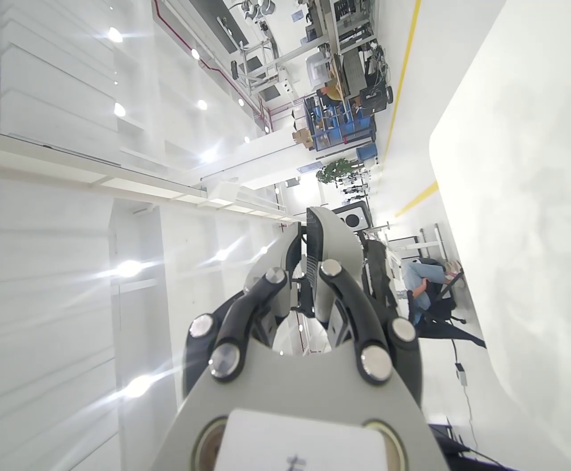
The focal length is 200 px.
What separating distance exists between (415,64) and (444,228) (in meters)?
1.82

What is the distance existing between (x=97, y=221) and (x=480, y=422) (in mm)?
6433

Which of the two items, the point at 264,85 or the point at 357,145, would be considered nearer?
the point at 264,85

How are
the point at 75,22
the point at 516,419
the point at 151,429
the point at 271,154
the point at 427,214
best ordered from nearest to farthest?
the point at 516,419, the point at 427,214, the point at 75,22, the point at 151,429, the point at 271,154

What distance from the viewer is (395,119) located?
3.23 meters

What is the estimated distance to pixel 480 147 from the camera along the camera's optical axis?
331 mm

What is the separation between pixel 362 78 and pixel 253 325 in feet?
13.96

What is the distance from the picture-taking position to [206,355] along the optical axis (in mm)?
63

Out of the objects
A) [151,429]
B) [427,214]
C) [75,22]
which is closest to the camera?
[427,214]

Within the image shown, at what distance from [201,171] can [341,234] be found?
6391mm

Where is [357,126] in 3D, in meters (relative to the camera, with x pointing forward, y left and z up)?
(4.788, -1.327, 2.266)

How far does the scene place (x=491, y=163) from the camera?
312 millimetres

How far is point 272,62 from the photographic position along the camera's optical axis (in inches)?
144.76

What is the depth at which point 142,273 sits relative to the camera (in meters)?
4.19

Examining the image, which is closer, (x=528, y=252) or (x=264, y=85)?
(x=528, y=252)

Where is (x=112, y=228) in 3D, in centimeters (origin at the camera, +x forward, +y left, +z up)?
(386.4, 370.2, -15.9)

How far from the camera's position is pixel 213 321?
0.238 feet

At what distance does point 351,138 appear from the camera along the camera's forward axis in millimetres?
5068

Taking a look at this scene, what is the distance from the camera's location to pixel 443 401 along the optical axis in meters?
3.47

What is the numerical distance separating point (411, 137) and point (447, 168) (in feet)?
9.04

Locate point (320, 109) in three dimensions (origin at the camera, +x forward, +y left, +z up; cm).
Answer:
(471.9, -42.4, 265.9)

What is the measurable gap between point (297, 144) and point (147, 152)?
3.54 m

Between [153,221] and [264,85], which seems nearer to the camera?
[264,85]
